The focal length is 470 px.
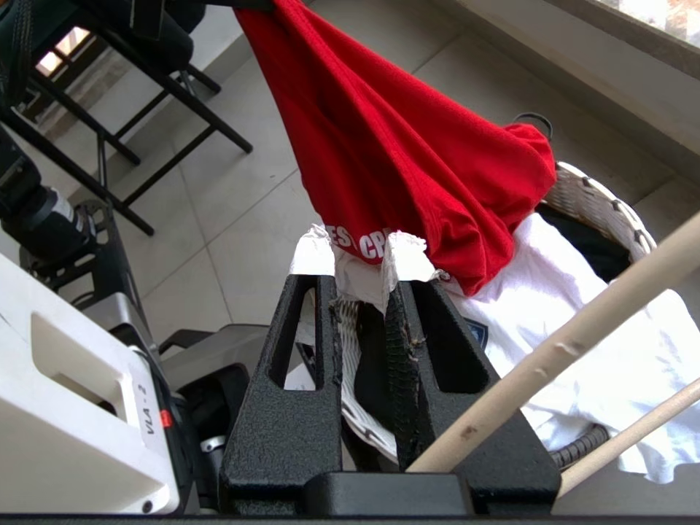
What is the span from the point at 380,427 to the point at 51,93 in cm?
140.3

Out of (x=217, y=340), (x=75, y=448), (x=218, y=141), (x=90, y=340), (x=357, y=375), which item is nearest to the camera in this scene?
(x=75, y=448)

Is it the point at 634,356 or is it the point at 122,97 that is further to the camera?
the point at 122,97

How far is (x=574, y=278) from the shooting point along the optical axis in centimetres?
44.5

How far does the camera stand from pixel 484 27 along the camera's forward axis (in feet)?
3.46

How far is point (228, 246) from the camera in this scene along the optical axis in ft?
4.12

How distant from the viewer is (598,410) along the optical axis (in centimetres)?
37.0

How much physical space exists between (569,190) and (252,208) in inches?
35.92

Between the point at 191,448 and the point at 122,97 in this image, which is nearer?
the point at 191,448

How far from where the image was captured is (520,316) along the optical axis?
0.45 meters

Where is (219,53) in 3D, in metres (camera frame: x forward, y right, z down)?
(1.548, -0.434, -0.697)

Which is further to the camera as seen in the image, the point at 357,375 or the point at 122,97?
the point at 122,97

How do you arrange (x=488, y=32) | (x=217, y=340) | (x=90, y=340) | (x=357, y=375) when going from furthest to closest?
(x=488, y=32) > (x=217, y=340) > (x=357, y=375) > (x=90, y=340)

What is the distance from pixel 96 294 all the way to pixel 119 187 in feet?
3.88

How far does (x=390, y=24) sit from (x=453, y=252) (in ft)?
3.61

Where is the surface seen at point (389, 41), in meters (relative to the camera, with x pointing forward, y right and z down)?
(1.280, 0.107, -0.595)

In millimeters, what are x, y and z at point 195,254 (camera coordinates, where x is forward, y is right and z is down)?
(1308, -434, -22)

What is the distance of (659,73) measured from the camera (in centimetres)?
65.2

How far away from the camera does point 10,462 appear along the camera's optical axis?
0.33 metres

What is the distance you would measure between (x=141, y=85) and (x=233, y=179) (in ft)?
1.75

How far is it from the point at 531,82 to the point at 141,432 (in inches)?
38.25

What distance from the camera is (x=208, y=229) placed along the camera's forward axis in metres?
1.33

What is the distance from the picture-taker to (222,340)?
79.1cm
